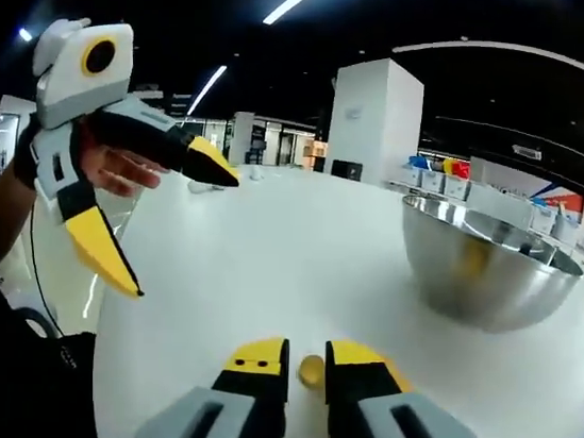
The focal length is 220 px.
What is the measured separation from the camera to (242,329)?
14.2 cm

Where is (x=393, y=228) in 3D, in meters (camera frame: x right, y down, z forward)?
(0.215, 0.018, 0.446)

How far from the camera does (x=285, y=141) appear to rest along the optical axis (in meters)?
6.18

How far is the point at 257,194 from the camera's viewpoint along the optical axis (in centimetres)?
62.1

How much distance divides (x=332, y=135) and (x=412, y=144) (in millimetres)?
1262

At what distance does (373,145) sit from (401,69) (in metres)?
1.34

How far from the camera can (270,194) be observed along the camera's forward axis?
2.075 feet

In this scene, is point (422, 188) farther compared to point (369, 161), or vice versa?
point (369, 161)

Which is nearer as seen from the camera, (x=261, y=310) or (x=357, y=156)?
(x=261, y=310)

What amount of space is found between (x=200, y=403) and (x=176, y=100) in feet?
24.75

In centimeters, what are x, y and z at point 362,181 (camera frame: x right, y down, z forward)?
(93.9, -51.7, 289.7)

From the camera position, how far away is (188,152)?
149 mm

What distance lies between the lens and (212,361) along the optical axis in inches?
4.28

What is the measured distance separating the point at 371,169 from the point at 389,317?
9.368 ft

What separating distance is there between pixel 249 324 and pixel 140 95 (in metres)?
7.24

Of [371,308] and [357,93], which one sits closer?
[371,308]

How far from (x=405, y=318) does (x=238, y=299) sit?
0.15 metres

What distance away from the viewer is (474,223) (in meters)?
0.20

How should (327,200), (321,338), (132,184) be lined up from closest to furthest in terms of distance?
(321,338)
(132,184)
(327,200)

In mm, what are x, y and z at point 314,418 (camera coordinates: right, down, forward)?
(9, 101, 80)

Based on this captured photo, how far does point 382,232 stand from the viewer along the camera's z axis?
1.344ft

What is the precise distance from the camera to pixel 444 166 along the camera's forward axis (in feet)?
6.65

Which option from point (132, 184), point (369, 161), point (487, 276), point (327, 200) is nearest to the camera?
point (487, 276)
